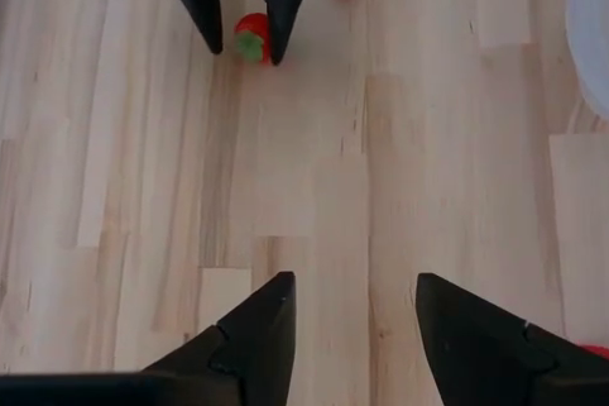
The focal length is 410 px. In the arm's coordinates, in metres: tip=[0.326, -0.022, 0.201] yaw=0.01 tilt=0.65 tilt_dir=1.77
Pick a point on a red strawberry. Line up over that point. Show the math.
Red strawberry: at (250, 30)
Going straight down, the gripper lands at: (375, 327)
Error right in the image: about -0.090 m
Error up in the image: about 0.232 m
Image right, in the arm's axes = (cos(yaw), sin(yaw)) = (cos(0.01), sin(0.01)) = (1.000, 0.010)
Image up, in the arm's axes = (-sin(yaw), cos(yaw)) = (-0.010, 1.000)
Move = error right * image right + error up * image up = -0.090 * (1.000, 0.010) + 0.232 * (-0.010, 1.000) = (-0.092, 0.231) m
Goal = tip + move = (0.326, -0.022) + (-0.092, 0.231) = (0.234, 0.209) m
Distance to move = sqrt((-0.092)^2 + 0.231^2) = 0.249 m
Already lined up (within 0.02 m)? 0.249 >= 0.02, so no
